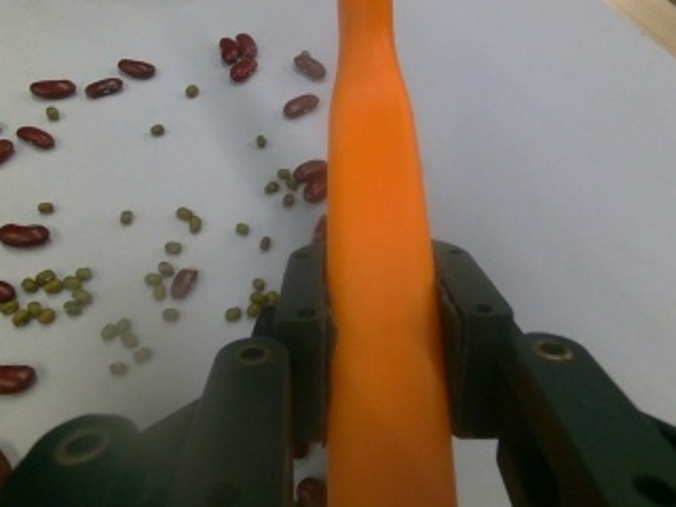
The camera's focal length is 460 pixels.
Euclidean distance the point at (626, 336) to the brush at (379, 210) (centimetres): 14
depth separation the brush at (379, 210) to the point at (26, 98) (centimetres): 10
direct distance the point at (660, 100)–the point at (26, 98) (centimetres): 30
